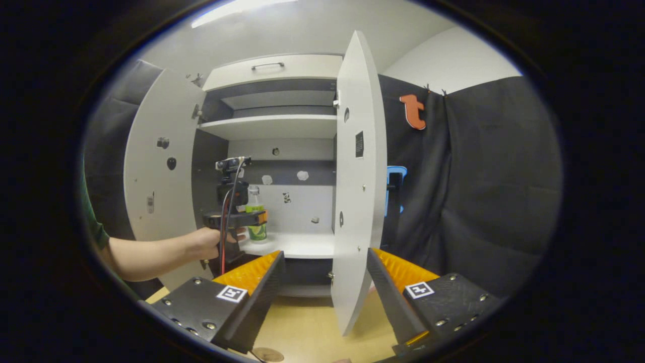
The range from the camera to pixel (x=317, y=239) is 60.0 cm.
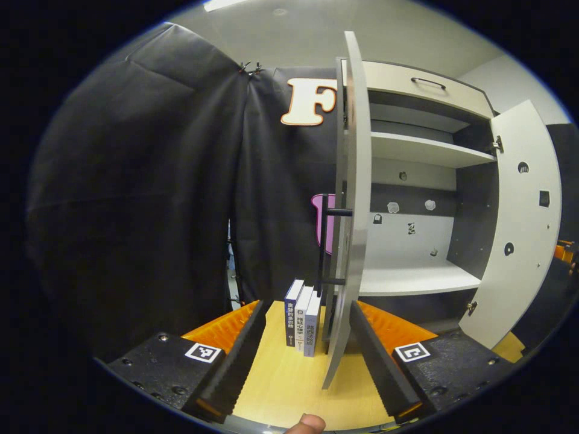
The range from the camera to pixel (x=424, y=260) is 60.9 cm.
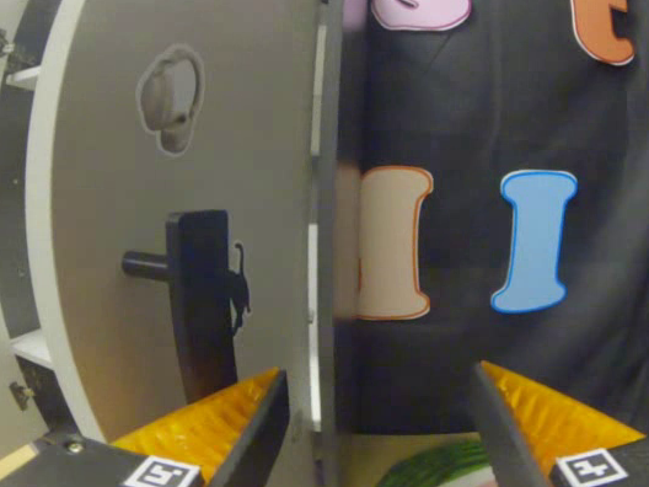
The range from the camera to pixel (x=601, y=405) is 74.7 cm.
